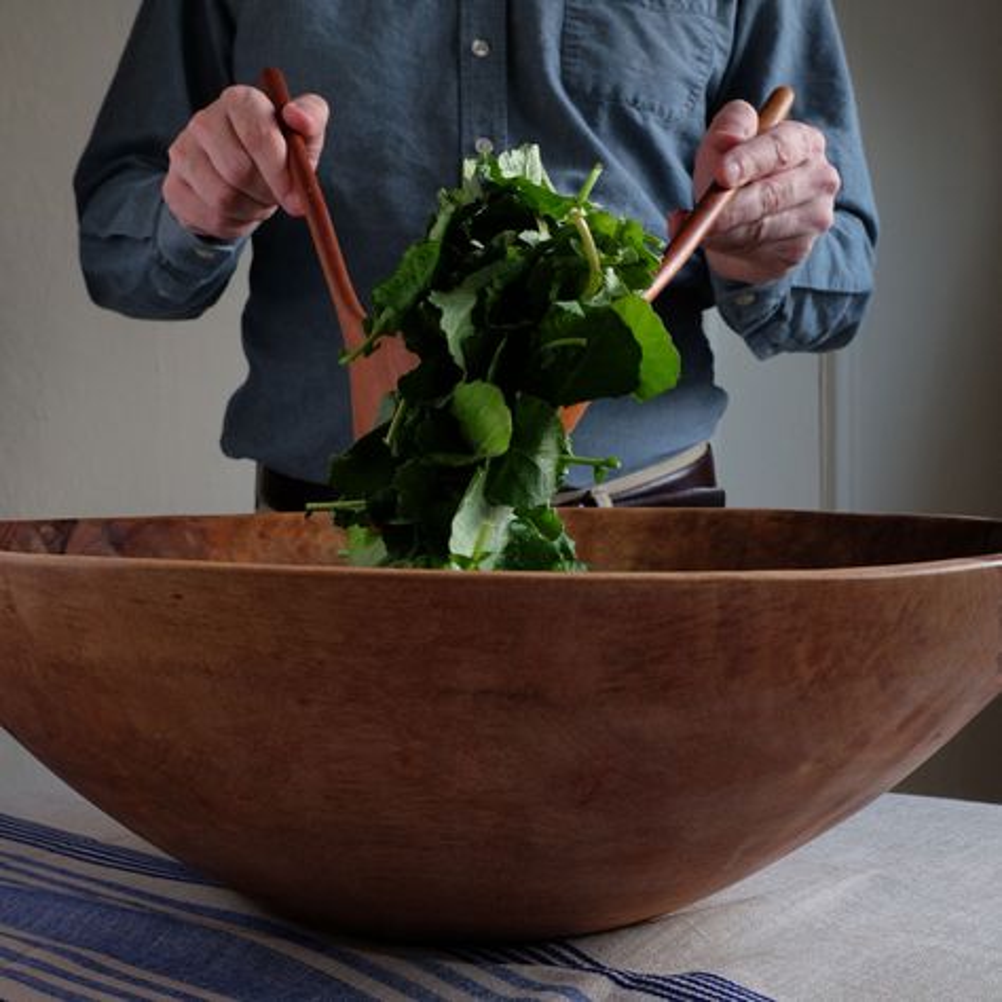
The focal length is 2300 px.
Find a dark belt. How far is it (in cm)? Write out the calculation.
Position in the image: (652, 493)
Endpoints: (258, 493), (724, 493)
Apparent size = 724 - 258 = 466 px
Physical size ≈ 35.4 cm
Depth = focal length * physical size / apparent size = 2300 * 35.4 / 466 = 174.7 cm
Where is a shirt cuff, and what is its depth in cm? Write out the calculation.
Position in the image: (191, 250)
Endpoints: (157, 235), (231, 265)
Apparent size = sqrt((231 - 157)^2 + (265 - 235)^2) = 80 px
Physical size ≈ 5.9 cm
Depth = focal length * physical size / apparent size = 2300 * 5.9 / 80 = 169.6 cm
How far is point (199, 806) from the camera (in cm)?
103.7
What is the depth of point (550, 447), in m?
1.138
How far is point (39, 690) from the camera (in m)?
1.046
